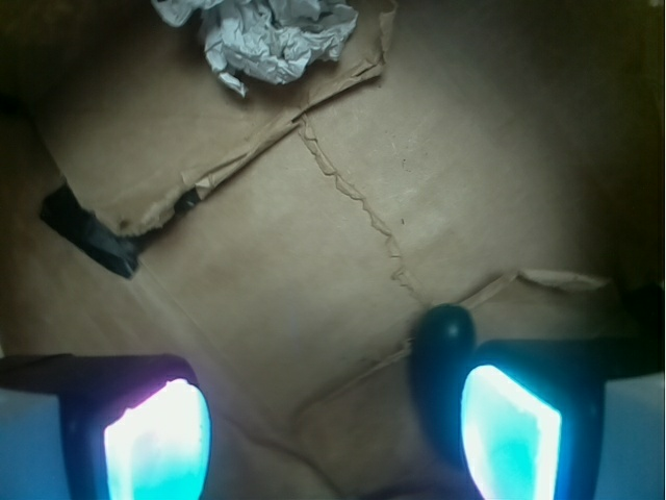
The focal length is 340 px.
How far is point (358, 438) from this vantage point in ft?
0.491

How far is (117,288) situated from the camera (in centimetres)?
14.8

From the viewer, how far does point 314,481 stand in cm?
15.0

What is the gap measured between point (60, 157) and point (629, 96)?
0.756 feet

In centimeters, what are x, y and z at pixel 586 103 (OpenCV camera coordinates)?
(10.4, -5.8, 12.2)

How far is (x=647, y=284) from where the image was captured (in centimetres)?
13.1

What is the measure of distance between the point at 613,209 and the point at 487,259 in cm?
5.7

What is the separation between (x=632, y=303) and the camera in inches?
5.32

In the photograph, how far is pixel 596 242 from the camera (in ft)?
0.456

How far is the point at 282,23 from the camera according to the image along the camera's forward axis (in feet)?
0.363

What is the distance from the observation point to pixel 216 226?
14.9 cm

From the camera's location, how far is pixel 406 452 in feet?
0.492

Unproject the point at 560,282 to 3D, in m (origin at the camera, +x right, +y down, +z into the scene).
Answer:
(0.102, 0.012, 0.138)

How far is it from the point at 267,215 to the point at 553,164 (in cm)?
12.2

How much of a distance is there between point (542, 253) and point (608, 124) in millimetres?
56

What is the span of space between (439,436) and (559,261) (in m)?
0.090

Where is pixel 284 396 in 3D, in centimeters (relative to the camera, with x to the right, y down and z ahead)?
(-1.5, 6.4, 15.5)

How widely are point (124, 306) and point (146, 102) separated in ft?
0.292
